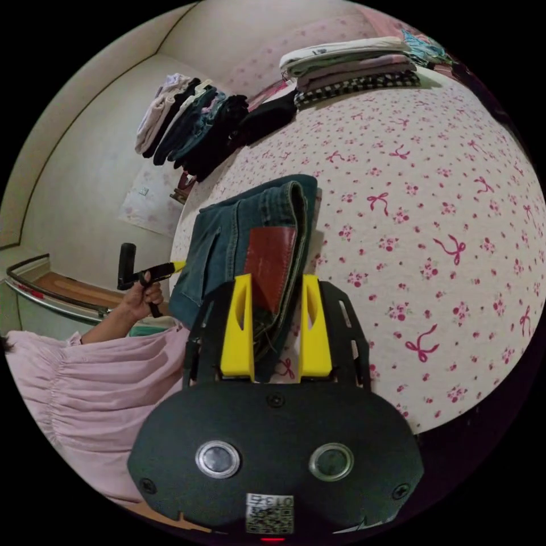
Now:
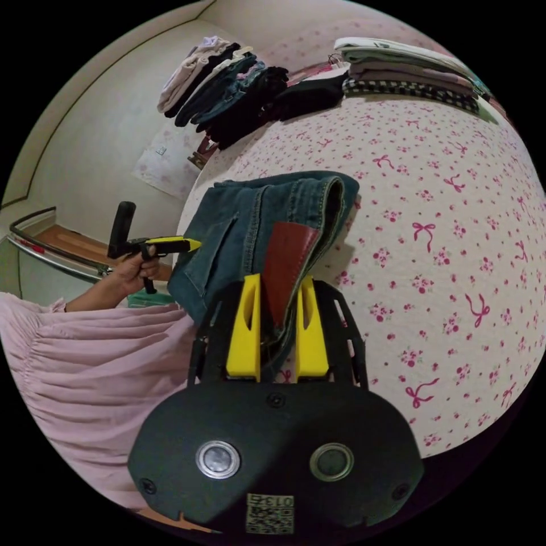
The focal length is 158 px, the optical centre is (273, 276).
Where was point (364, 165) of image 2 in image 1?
[319, 165]
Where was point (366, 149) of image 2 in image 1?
[319, 151]
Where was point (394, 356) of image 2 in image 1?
[382, 315]
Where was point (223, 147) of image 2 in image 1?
[201, 179]
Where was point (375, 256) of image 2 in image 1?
[340, 233]
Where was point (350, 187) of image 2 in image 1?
[309, 185]
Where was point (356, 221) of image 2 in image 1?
[320, 211]
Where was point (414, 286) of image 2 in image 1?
[381, 248]
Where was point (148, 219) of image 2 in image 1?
[140, 259]
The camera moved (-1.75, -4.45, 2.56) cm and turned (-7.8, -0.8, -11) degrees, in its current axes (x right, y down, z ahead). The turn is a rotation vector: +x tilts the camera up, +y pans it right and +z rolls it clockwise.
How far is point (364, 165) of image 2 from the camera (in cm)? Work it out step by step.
Match in image 1: (319, 165)
Lens distortion: too large to triangulate
Estimated depth ~ 21.5 cm
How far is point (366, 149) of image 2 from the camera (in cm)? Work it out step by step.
Match in image 1: (319, 151)
Lens distortion: too large to triangulate
Estimated depth ~ 21.7 cm
